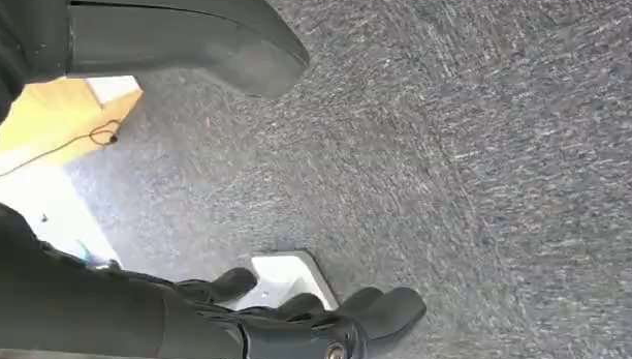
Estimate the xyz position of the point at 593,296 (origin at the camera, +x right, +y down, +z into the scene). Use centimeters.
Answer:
(44.4, 18.7, 72.1)

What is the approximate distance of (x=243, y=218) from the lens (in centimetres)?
133.2

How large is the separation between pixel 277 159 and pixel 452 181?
0.451m

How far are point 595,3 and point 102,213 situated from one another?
7.582ft

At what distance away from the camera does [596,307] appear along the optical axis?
727 millimetres

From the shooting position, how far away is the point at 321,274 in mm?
1211

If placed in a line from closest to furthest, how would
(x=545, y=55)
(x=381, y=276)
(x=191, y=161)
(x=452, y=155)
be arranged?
(x=545, y=55) < (x=452, y=155) < (x=381, y=276) < (x=191, y=161)

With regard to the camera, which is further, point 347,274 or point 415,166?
point 347,274

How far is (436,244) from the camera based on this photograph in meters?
0.885

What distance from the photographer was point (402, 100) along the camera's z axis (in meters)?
0.767

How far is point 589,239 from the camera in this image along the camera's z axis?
2.223 ft

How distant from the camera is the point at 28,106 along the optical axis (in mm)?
1224

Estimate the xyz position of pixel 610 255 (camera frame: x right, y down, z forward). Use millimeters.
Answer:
(437, 112, 668)

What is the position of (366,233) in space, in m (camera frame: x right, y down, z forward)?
(0.112, 0.121, 1.007)

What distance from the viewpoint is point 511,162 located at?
69.7 cm

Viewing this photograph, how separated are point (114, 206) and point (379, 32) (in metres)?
1.789

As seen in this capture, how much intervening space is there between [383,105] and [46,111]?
1.004 metres

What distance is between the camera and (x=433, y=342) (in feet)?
3.458

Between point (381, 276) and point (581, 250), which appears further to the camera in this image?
point (381, 276)

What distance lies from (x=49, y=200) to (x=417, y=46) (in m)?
2.642

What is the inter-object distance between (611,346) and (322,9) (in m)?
0.745

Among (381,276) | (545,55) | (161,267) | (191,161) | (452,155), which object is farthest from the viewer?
(161,267)

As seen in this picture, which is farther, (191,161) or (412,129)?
(191,161)
